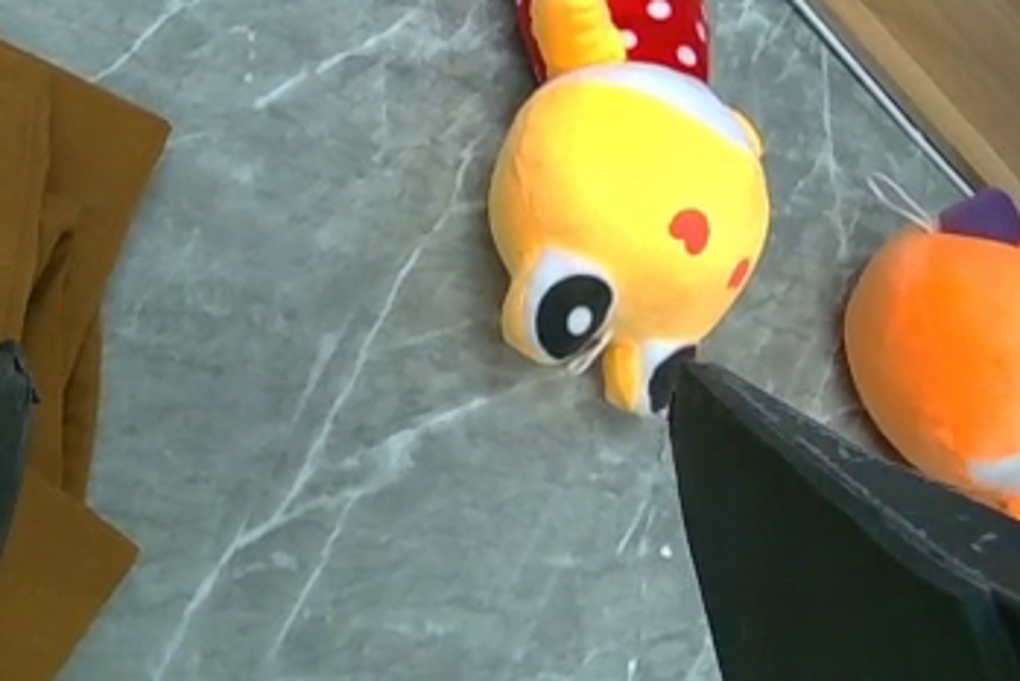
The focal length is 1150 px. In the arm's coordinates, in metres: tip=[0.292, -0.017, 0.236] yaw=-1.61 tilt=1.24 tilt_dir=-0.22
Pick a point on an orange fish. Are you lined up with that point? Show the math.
Orange fish: pixel (992, 355)
Where the gripper would land if it went straight down: (63, 490)
Error right in the picture ≈ 0.334 m
Error up in the picture ≈ 0.067 m
Picture right, in the arm's axes = (cos(yaw), sin(yaw)) = (cos(-1.61), sin(-1.61)) = (-0.039, -0.999)
Picture up, in the arm's axes = (-sin(yaw), cos(yaw)) = (0.999, -0.039)
Move = error right × picture right + error up × picture up = 0.334 × (-0.039, -0.999) + 0.067 × (0.999, -0.039) = (0.054, -0.336) m
New position = tip + move = (0.292, -0.017) + (0.054, -0.336) = (0.346, -0.353) m
Length of the move = √(0.054² + (-0.336)²) = 0.340 m
Lined up (within 0.02 m)? 0.340 ≥ 0.02, so no
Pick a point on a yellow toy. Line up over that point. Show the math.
Yellow toy: pixel (626, 188)
Where the gripper would land if it went straight down: (63, 490)
Error right in the picture ≈ 0.160 m
Error up in the picture ≈ 0.101 m
Picture right, in the arm's axes = (cos(yaw), sin(yaw)) = (cos(-1.61), sin(-1.61)) = (-0.039, -0.999)
Picture up, in the arm's axes = (-sin(yaw), cos(yaw)) = (0.999, -0.039)
Move = error right × picture right + error up × picture up = 0.160 × (-0.039, -0.999) + 0.101 × (0.999, -0.039) = (0.095, -0.164) m
New position = tip + move = (0.292, -0.017) + (0.095, -0.164) = (0.387, -0.181) m
Length of the move = √(0.095² + (-0.164)²) = 0.190 m
Lined up to begin with (within 0.02 m)? 0.190 ≥ 0.02, so no
